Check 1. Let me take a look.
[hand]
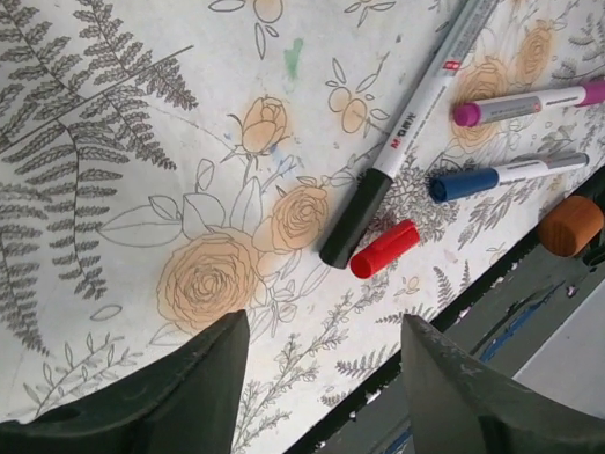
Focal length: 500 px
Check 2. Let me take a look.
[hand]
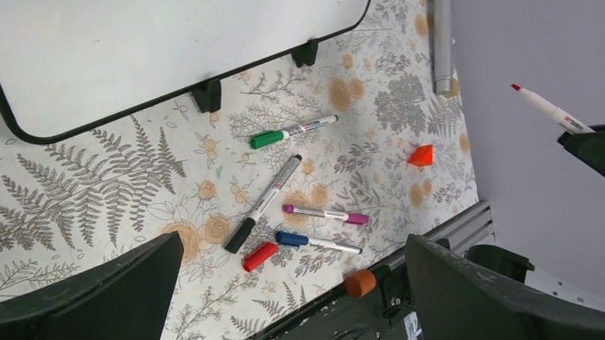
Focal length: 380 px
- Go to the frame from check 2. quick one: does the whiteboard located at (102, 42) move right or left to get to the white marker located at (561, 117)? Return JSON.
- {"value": "right"}
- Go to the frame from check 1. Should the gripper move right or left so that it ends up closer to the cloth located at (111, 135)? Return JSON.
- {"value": "left"}
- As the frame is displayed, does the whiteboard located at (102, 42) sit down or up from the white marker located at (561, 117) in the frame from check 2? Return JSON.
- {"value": "up"}
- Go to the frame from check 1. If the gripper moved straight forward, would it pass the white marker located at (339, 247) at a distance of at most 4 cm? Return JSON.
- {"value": true}
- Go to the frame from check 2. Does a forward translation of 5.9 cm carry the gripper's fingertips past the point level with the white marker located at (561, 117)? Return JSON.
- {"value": false}
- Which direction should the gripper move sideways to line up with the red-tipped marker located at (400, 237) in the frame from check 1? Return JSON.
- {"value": "right"}
